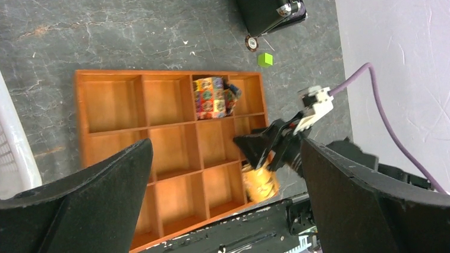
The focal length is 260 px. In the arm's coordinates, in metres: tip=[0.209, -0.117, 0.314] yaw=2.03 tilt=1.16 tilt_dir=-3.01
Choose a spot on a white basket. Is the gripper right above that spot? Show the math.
White basket: at (14, 145)
Going straight down, the gripper lands at: (109, 151)
Offset right in the image ≈ -0.107 m
Offset up in the image ≈ 0.003 m
Image right, in the arm's axes = (cos(yaw), sin(yaw)) = (cos(2.03), sin(2.03)) = (-0.443, 0.896)
Image up, in the arm's axes = (-sin(yaw), cos(yaw)) = (-0.896, -0.443)
Move = offset right × image right + offset up × image up = -0.107 × (-0.443, 0.896) + 0.003 × (-0.896, -0.443) = (0.045, -0.097) m
Goal = tip + move = (0.209, -0.117) + (0.045, -0.097) = (0.254, -0.214) m
Distance to move = √(0.045² + (-0.097)²) = 0.107 m
Lined up (within 0.02 m)? 0.107 ≥ 0.02, so no
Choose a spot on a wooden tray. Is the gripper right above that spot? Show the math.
Wooden tray: at (135, 104)
Going straight down, the gripper lands at: (109, 151)
Offset right in the image ≈ 0.032 m
Offset up in the image ≈ 0.077 m
Image right, in the arm's axes = (cos(yaw), sin(yaw)) = (cos(2.03), sin(2.03)) = (-0.443, 0.896)
Image up, in the arm's axes = (-sin(yaw), cos(yaw)) = (-0.896, -0.443)
Move = offset right × image right + offset up × image up = 0.032 × (-0.443, 0.896) + 0.077 × (-0.896, -0.443) = (-0.083, -0.005) m
Goal = tip + move = (0.209, -0.117) + (-0.083, -0.005) = (0.126, -0.122) m
Distance to move = √((-0.083)² + (-0.005)²) = 0.083 m
Lined up (within 0.02 m)? 0.083 ≥ 0.02, so no
